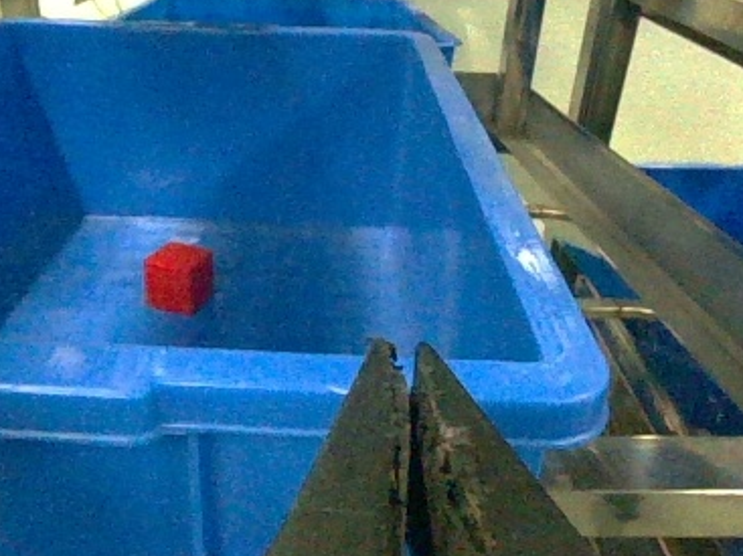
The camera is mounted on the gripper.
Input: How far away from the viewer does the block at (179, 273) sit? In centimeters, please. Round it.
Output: 54 cm
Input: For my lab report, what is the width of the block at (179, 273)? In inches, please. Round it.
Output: 2 in
